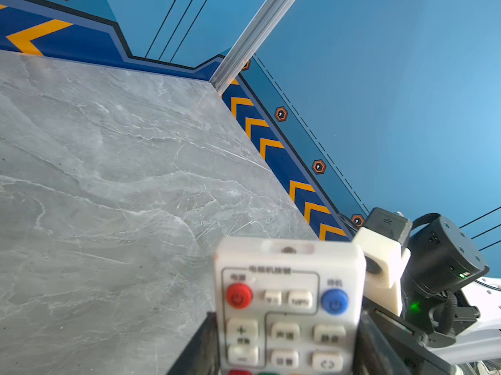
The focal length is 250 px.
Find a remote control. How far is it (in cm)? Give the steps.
Pixel: (289, 285)
Opposite edges: (217, 323), (358, 323)
Size in pixels = 358 - 217 = 141 px
Actual size ~ 4.6 cm
Depth = focal length * actual size / size in pixels = 250 * 4.6 / 141 = 8.2 cm
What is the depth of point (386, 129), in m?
0.69
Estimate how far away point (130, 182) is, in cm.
41.1
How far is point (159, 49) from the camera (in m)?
0.60
